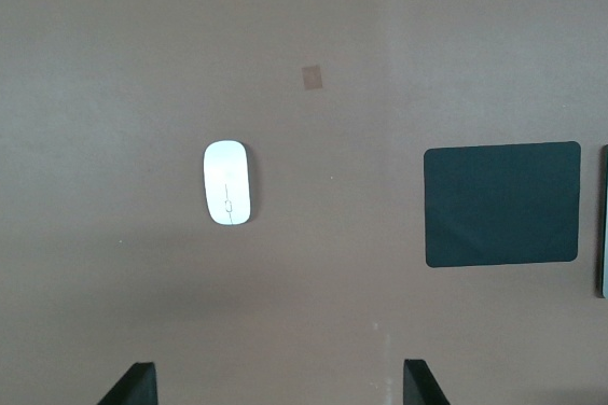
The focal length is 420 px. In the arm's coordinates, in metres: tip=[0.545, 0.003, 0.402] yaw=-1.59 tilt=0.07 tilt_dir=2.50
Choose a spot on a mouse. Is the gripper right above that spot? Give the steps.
Mouse: pixel (226, 183)
Going straight down, the gripper lands at: (313, 213)
Error right in the picture ≈ -0.111 m
Error up in the picture ≈ 0.044 m
Picture right, in the arm's axes = (cos(yaw), sin(yaw)) = (cos(-1.59), sin(-1.59)) = (-0.019, -1.000)
Picture up, in the arm's axes = (-sin(yaw), cos(yaw)) = (1.000, -0.019)
Move = error right * picture right + error up * picture up = -0.111 * (-0.019, -1.000) + 0.044 * (1.000, -0.019) = (0.046, 0.110) m
Target = tip + move = (0.545, 0.003) + (0.046, 0.110) = (0.591, 0.113) m
Distance to move = sqrt(0.046^2 + 0.110^2) = 0.119 m
Lined up (within 0.02 m)? 0.119 >= 0.02, so no
